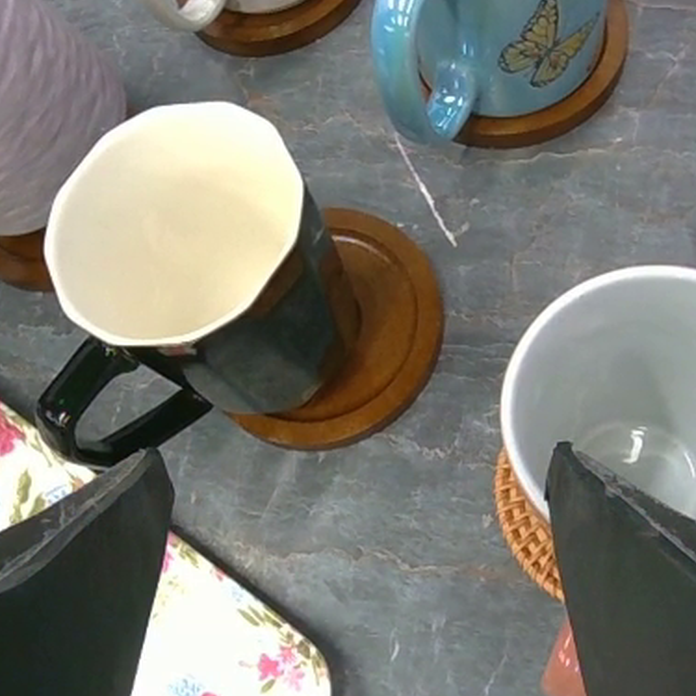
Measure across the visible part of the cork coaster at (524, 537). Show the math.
Actual size ≈ 5.4 cm
Edge pixels: (495, 469), (561, 601)
Size in the image = √((561 − 495)² + (601 − 469)²) = 148 px
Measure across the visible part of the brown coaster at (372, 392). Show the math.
Actual size ≈ 10.0 cm
Edge pixels: (307, 447), (403, 234)
Size in the image = √((403 − 307)² + (447 − 234)²) = 234 px
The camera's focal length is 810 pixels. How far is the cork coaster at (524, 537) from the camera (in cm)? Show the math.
Distance = focal length × actual size / size in the image = 810 × 5.4 / 148 = 29.6 cm
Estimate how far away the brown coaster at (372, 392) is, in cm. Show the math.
Distance = focal length × actual size / size in the image = 810 × 10.0 / 234 = 34.6 cm
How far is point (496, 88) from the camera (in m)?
0.337
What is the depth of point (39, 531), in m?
0.101
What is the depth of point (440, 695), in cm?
29.3
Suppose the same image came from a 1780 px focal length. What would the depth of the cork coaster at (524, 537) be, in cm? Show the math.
Distance = focal length × actual size / size in the image = 1780 × 5.4 / 148 = 64.9 cm
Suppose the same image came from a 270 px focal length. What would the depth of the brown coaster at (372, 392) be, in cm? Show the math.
Distance = focal length × actual size / size in the image = 270 × 10.0 / 234 = 11.5 cm
